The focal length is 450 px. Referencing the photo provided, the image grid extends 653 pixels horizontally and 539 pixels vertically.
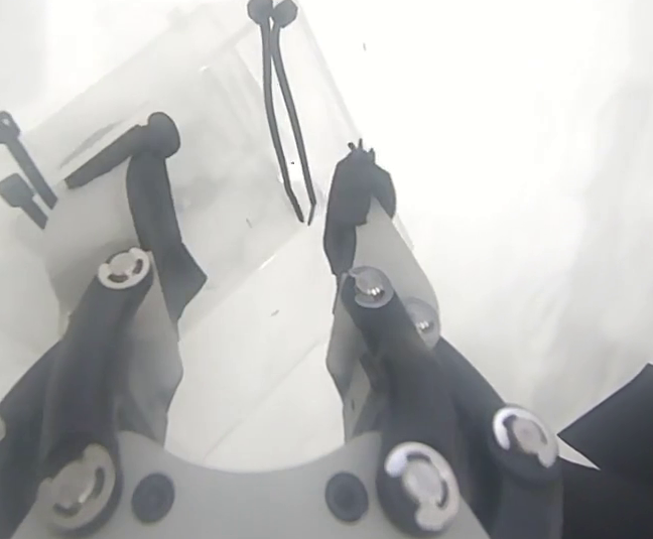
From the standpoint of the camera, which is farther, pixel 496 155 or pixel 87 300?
pixel 496 155

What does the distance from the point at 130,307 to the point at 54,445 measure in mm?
25

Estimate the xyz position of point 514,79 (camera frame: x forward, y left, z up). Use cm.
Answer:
(21.7, -8.9, 9.4)

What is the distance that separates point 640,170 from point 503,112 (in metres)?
0.17

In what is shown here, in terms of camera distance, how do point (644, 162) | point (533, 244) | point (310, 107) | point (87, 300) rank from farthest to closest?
point (644, 162) > point (533, 244) > point (310, 107) > point (87, 300)

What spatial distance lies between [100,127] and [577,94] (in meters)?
0.25

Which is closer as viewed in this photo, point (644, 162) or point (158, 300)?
point (158, 300)

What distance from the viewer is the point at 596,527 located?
0.64 metres

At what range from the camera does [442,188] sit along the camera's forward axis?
223 millimetres

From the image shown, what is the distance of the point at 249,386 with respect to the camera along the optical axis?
20.4 centimetres

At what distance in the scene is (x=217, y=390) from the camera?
0.635 ft

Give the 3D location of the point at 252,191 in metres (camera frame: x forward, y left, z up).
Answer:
(0.159, 0.028, 0.029)

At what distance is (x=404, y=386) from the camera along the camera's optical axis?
8.1cm

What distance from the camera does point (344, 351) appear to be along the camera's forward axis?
0.10 metres

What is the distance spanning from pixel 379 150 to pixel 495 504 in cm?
13.8

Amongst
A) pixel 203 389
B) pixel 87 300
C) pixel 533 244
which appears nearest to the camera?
pixel 87 300

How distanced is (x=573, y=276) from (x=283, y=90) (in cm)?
27.8

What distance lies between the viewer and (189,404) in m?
0.19

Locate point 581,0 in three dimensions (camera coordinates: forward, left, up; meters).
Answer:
(0.221, -0.126, 0.135)

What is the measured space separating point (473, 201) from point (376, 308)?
0.17 metres

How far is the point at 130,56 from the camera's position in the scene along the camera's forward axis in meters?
0.11

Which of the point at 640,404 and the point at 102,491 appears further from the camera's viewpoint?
the point at 640,404

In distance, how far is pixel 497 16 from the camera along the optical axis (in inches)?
7.55
